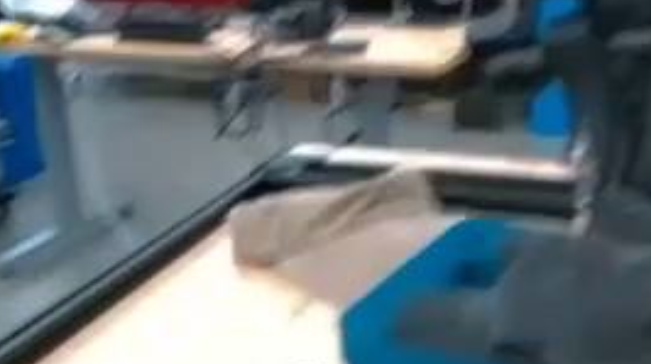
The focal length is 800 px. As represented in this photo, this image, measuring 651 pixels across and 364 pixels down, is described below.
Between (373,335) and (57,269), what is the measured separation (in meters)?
2.773

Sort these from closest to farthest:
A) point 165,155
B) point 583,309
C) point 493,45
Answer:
1. point 583,309
2. point 493,45
3. point 165,155

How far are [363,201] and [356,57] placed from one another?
1641 millimetres

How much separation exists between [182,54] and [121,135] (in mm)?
2035

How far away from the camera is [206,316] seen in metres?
0.567

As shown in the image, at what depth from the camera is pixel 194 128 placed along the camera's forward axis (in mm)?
4304

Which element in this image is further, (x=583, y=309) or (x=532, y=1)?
(x=532, y=1)

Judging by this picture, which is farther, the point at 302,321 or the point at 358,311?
the point at 302,321

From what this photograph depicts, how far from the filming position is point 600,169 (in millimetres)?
382

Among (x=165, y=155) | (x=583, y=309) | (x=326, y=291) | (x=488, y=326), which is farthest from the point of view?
(x=165, y=155)

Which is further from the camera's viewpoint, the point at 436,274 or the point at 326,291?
the point at 326,291

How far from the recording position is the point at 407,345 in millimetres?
407

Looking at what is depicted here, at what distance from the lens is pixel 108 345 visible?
527mm

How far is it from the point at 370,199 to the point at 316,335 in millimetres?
146

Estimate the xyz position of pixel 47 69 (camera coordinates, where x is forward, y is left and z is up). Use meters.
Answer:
(3.065, 1.022, 0.406)

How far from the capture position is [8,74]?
11.207ft

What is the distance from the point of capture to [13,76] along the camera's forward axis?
3437mm

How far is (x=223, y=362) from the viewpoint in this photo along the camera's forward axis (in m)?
0.502

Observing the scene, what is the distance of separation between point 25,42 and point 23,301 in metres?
0.879

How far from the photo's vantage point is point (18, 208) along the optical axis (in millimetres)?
3574

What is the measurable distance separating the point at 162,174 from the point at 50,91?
699 millimetres

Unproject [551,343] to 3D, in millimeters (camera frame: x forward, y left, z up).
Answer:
(336, -99, -71)

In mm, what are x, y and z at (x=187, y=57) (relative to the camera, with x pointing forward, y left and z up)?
(2284, 379, 339)
